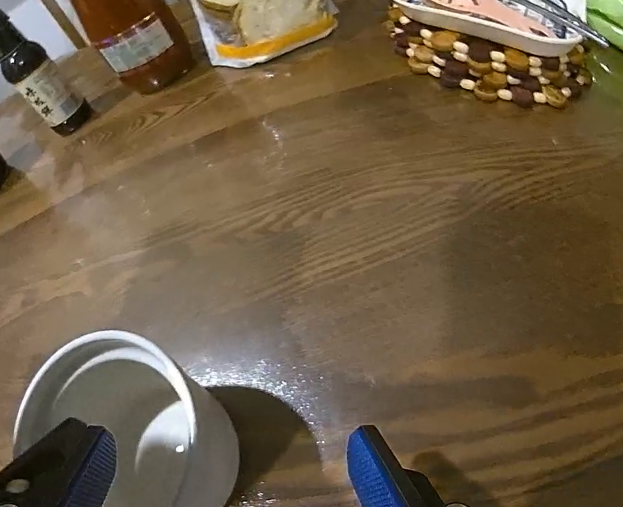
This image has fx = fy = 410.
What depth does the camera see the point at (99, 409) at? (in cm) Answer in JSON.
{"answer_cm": 15.2}
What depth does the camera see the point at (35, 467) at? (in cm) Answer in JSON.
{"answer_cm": 9.2}
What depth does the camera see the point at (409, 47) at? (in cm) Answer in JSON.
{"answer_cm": 27.4}
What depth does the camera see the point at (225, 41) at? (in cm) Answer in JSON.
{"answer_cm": 29.2}
